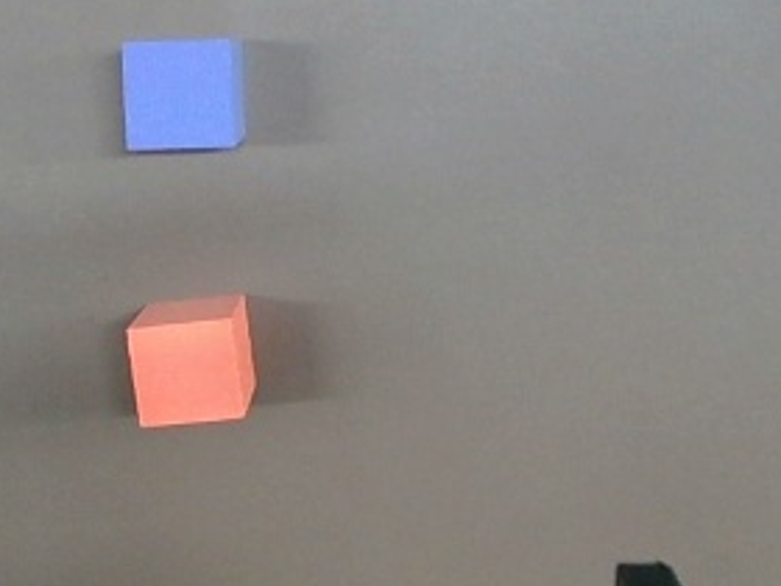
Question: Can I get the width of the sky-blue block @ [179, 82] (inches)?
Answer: about 2.6 in

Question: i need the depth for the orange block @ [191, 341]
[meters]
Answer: about 0.625 m

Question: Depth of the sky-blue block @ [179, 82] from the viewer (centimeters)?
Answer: about 59.8 cm

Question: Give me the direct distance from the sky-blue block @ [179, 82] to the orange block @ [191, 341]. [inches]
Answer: about 5.9 in

